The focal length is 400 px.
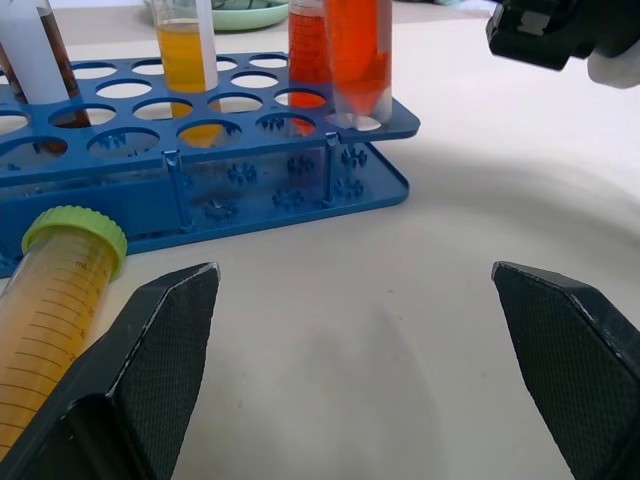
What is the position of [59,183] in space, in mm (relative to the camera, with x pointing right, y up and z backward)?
(-105, 24, -157)

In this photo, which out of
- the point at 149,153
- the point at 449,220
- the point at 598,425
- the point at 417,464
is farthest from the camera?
the point at 449,220

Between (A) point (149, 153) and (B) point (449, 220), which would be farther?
(B) point (449, 220)

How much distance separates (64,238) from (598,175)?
290 millimetres

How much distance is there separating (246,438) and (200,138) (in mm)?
129

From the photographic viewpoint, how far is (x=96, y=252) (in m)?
0.150

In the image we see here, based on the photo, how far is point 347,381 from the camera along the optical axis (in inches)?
5.34

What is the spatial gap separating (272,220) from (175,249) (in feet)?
0.155

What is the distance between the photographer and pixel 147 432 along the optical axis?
6.2 cm

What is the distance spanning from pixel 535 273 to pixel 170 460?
0.082 metres

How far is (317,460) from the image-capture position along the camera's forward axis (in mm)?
116

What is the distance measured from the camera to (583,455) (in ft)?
0.222

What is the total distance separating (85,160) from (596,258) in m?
0.231

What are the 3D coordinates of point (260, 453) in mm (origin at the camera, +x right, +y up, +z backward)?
(-18, -62, -116)

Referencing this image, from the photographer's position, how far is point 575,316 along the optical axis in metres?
0.069

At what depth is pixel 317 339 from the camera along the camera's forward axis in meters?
0.148

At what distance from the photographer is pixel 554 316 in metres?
0.076

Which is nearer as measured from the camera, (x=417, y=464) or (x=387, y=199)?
(x=417, y=464)

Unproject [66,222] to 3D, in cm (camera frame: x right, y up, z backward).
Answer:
(-9.4, 0.7, -14.5)

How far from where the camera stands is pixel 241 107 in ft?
0.722

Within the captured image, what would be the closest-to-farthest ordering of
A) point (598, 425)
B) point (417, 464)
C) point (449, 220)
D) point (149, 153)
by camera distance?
point (598, 425), point (417, 464), point (149, 153), point (449, 220)

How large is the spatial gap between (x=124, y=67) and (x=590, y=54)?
23.9cm

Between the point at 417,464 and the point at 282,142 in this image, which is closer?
the point at 417,464
